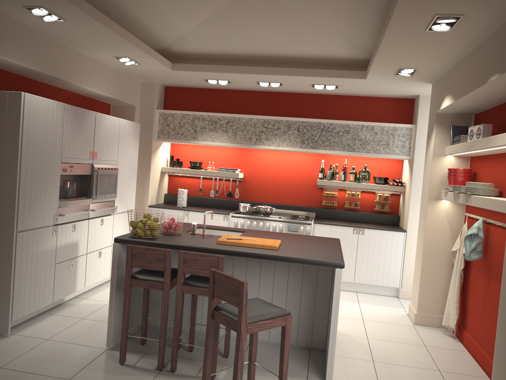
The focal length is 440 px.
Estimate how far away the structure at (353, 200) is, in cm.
728.4
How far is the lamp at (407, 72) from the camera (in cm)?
508.5
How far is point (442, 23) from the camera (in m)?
3.400
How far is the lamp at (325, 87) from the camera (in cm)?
627.5
